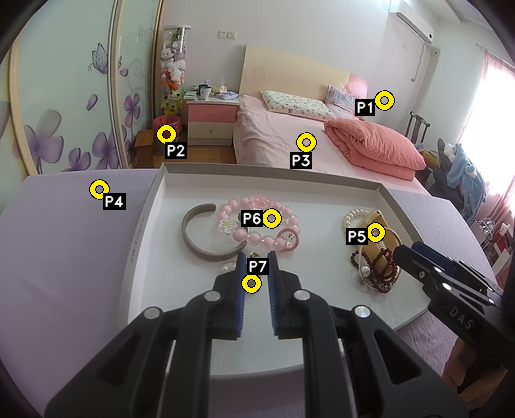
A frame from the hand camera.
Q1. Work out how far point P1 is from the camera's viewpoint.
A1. 195.7 cm

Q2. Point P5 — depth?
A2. 19.4 cm

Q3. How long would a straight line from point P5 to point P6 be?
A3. 12.2 cm

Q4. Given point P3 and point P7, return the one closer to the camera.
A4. Point P7

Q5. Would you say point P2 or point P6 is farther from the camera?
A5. Point P2

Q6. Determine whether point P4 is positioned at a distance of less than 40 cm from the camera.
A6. Yes

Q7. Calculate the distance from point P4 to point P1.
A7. 298.8 cm

